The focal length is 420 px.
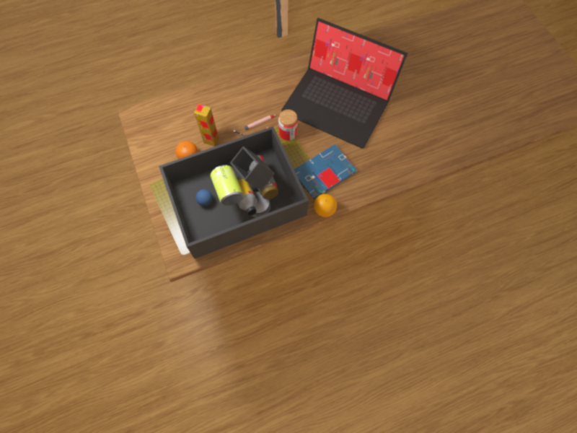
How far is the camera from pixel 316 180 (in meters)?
1.476

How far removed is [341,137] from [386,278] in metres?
1.014

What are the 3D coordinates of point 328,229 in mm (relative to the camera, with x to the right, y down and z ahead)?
(225, 71, 2383)

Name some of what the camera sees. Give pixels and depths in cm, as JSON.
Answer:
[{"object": "can", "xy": [226, 185], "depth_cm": 130.1}, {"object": "jar", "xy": [288, 125], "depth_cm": 146.2}, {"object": "ball", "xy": [204, 197], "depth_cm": 140.1}, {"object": "bottle", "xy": [247, 197], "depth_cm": 134.8}]

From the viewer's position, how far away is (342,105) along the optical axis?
63.06 inches

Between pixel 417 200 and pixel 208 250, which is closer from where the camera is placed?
pixel 208 250

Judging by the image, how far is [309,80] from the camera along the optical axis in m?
1.646

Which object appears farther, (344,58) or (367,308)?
(367,308)

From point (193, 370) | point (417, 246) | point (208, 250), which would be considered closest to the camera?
point (208, 250)

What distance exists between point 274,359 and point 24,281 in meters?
1.390

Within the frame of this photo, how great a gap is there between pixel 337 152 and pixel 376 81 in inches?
12.26

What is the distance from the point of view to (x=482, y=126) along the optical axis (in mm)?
1582

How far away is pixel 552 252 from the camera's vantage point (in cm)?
233.7

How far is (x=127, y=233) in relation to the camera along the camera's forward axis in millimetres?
2366

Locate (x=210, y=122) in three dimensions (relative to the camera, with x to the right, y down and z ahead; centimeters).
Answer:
(-26.1, -31.7, 142.9)

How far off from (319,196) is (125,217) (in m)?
1.432

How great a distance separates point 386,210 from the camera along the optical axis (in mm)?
2429

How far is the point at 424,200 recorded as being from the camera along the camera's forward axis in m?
2.453
